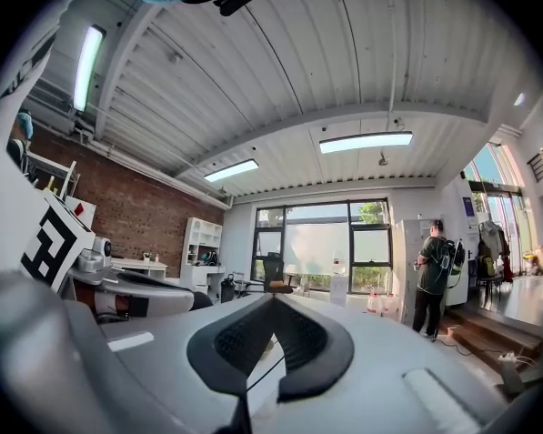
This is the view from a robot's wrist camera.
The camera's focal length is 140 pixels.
Taking the spot at pixel 192,264 as the reference, the spot at pixel 284,215 is farther away by 0.8 m.
Taking the spot at pixel 336,286 as the reference, the spot at pixel 296,173 is farther away by 0.7 m.
Taking the spot at pixel 264,153 as the reference, the spot at pixel 192,172 is farther away by 0.6 m.
As far as I can tell, the spot at pixel 372,273 is 2.4 m from the camera.
The direct distance between the spot at pixel 336,286 and the spot at pixel 192,264 works out to 3.2 m.
The segment joining the spot at pixel 192,172 and the spot at pixel 284,215 has a length of 2.6 m.
distance from the spot at pixel 372,273 to the spot at pixel 296,173 is roughly 2.7 m
